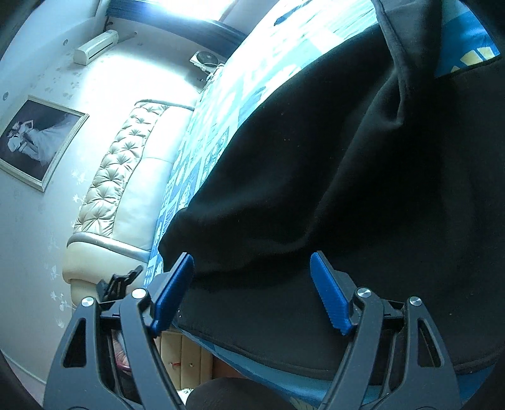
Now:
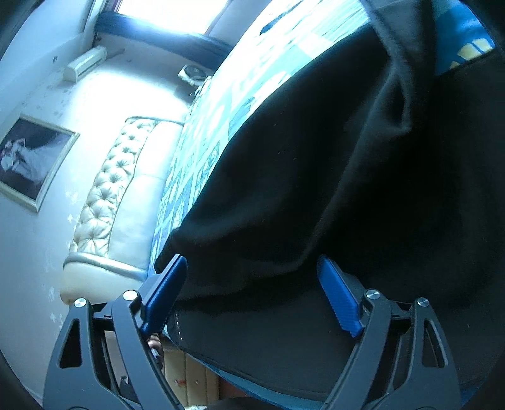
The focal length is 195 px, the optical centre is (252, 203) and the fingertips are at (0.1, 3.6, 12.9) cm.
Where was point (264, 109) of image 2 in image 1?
[273, 99]
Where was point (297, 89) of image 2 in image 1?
[305, 82]
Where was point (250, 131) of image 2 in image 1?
[259, 120]
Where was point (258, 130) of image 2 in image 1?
[267, 118]
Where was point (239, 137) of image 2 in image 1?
[248, 125]
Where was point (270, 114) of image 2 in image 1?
[279, 104]
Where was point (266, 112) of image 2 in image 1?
[275, 102]
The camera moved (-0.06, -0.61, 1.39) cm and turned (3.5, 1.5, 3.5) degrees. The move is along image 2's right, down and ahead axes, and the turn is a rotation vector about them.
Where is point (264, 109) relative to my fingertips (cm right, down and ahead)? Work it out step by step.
Match in image 1: (273, 99)
Lens distortion: too large to triangulate
Estimated depth ~ 14.4 cm
Right of the camera ~ 1.0 cm
Down from the camera ~ -7.7 cm
Offset = (right, down, depth) - fingertips = (1.0, -7.7, 14.4) - (0.1, 3.6, 12.9) = (0.9, -11.3, 1.5) cm
Between the fingers? no
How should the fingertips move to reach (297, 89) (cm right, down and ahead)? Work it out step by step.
Match in image 1: (305, 82)
Lens distortion: too large to triangulate
Estimated depth ~ 12.4 cm
Right of the camera ~ 3.4 cm
Down from the camera ~ -8.5 cm
Offset = (right, down, depth) - fingertips = (3.4, -8.5, 12.4) - (0.1, 3.6, 12.9) = (3.3, -12.1, -0.5) cm
Between the fingers? no
